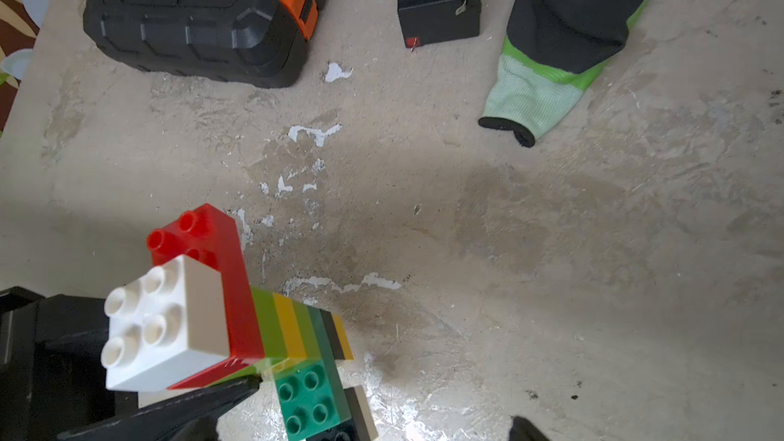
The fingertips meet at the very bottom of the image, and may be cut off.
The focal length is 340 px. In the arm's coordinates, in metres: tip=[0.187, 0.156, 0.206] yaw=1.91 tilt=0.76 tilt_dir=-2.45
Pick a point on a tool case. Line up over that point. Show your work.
Tool case: at (207, 7)
Spot straight below the gripper: (435, 371)
Error right in the picture ≈ -0.190 m
Error up in the picture ≈ 0.310 m
Picture right, in the arm's axes = (cos(yaw), sin(yaw)) = (cos(1.91), sin(1.91)) = (-0.333, 0.943)
Picture up, in the arm's axes = (-sin(yaw), cos(yaw)) = (-0.943, -0.333)
Move = error right · picture right + error up · picture up = -0.190 · (-0.333, 0.943) + 0.310 · (-0.943, -0.333) = (-0.229, -0.282) m
Goal = tip + move = (0.187, 0.156) + (-0.229, -0.282) = (-0.042, -0.126) m
Length of the move = √((-0.229)² + (-0.282)²) = 0.363 m
Lined up before the move (within 0.02 m)? 0.363 ≥ 0.02, so no
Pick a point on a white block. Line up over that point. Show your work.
White block: at (166, 311)
Spot straight below the gripper: (435, 371)
Error right in the picture ≈ -0.060 m
Error up in the picture ≈ 0.033 m
Picture right, in the arm's axes = (cos(yaw), sin(yaw)) = (cos(1.91), sin(1.91)) = (-0.333, 0.943)
Picture up, in the arm's axes = (-sin(yaw), cos(yaw)) = (-0.943, -0.333)
Move = error right · picture right + error up · picture up = -0.060 · (-0.333, 0.943) + 0.033 · (-0.943, -0.333) = (-0.011, -0.068) m
Goal = tip + move = (0.187, 0.156) + (-0.011, -0.068) = (0.176, 0.088) m
Length of the move = √((-0.011)² + (-0.068)²) = 0.069 m
Lined up before the move (within 0.02 m)? 0.069 ≥ 0.02, so no
